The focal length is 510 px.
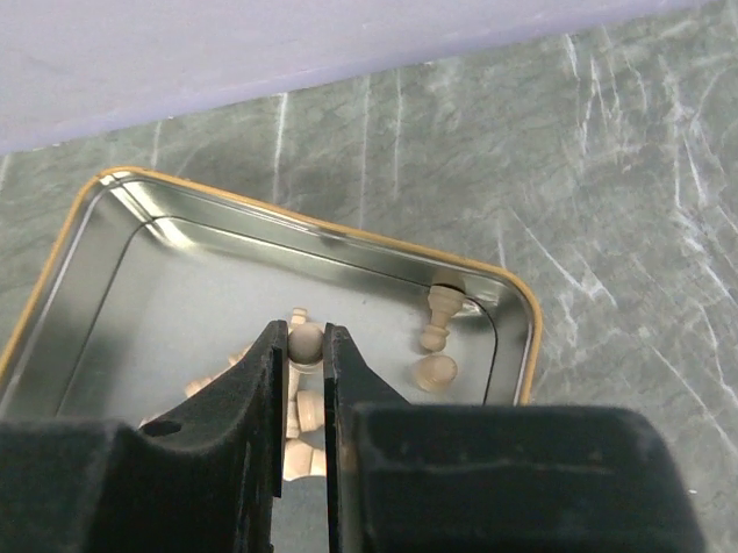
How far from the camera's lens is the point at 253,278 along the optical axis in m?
0.235

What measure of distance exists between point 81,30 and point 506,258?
21.9cm

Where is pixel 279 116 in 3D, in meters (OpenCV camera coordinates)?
(-0.048, -0.085, 0.266)

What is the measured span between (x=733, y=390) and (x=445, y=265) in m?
0.154

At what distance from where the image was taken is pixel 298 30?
243mm

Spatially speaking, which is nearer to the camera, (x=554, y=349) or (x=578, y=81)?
(x=554, y=349)

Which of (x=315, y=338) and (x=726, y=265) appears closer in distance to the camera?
(x=315, y=338)

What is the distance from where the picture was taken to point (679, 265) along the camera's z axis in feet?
0.845

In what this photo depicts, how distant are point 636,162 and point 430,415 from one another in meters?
0.281

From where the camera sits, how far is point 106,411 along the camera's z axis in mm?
213

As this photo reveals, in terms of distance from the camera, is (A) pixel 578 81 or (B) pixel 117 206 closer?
(B) pixel 117 206

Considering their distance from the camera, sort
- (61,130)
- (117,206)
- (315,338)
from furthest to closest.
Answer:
(61,130)
(117,206)
(315,338)

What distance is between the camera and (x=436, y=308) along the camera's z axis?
224 mm

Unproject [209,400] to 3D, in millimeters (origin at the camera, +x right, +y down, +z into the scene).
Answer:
(-29, 23, 90)

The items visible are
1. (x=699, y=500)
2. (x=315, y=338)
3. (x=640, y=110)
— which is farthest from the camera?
(x=640, y=110)

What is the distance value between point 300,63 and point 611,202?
0.576 ft

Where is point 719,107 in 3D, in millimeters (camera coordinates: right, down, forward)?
(188, -91, 284)

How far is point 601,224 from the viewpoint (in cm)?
26.1

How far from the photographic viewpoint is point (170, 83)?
0.250 metres

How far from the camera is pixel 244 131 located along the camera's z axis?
0.262 m

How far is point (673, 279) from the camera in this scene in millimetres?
255

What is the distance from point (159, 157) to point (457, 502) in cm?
26.3

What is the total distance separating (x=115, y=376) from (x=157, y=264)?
0.180ft
